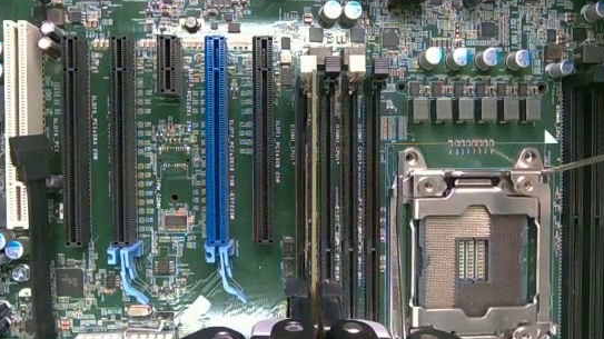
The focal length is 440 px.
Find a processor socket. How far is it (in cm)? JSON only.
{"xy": [471, 230], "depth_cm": 20.0}
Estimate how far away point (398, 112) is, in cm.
20.0
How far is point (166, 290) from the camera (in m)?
0.197
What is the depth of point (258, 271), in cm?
19.8
